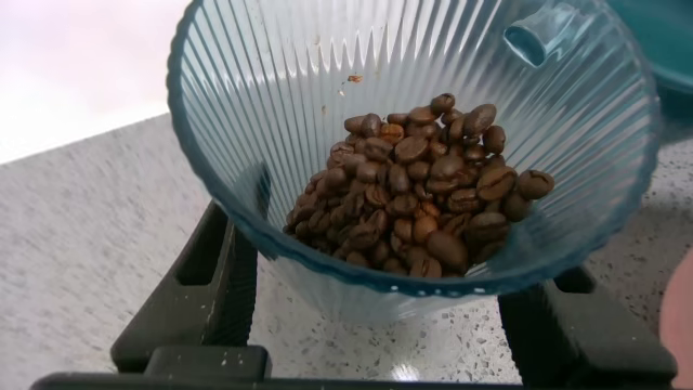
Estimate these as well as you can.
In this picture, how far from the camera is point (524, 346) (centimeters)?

About 9.0 centimeters from the camera.

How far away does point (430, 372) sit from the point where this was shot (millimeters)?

About 181 millimeters.

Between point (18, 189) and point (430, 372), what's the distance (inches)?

It's about 13.2 inches.

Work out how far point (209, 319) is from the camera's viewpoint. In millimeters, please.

Its depth is about 71 millimeters.

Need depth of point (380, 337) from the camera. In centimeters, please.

19.3 centimeters, roughly.

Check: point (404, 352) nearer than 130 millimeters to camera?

Nope.

